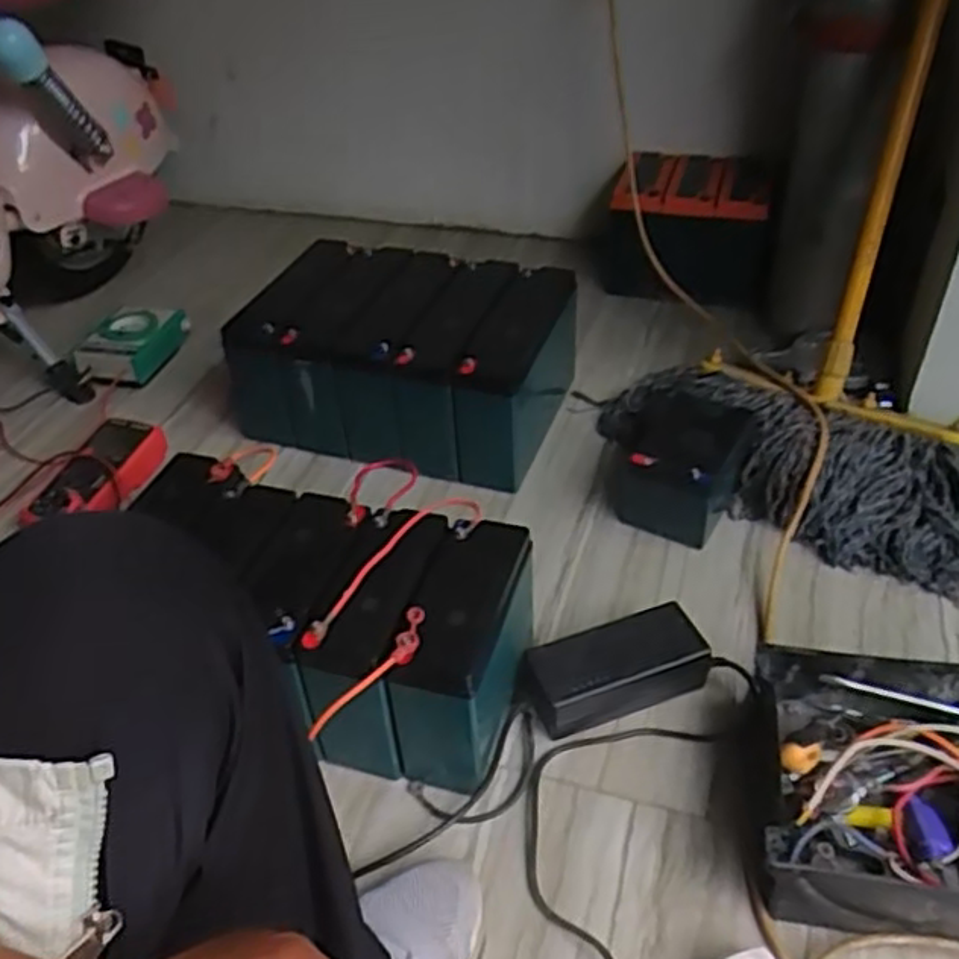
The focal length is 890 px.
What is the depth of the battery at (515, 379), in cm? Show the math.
Endpoints: (566, 269), (463, 483)
Real span ≈ 30.7 cm
Span in pixels = √((566 − 463)² + (483 − 269)²) = 237 px
Depth = focal length × real span ÷ span in pixels = 890 × 30.7 ÷ 237 = 115.3 cm
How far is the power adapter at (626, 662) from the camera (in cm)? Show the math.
Endpoints: (528, 699), (703, 637)
Real span ≈ 17.7 cm
Span in pixels = √((703 − 528)² + (699 − 637)²) = 186 px
Depth = focal length × real span ÷ span in pixels = 890 × 17.7 ÷ 186 = 84.7 cm
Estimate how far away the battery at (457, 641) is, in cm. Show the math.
Endpoints: (504, 523), (419, 782)
Real span ≈ 24.7 cm
Span in pixels = √((504 − 419)² + (782 − 523)²) = 273 px
Depth = focal length × real span ÷ span in pixels = 890 × 24.7 ÷ 273 = 80.5 cm
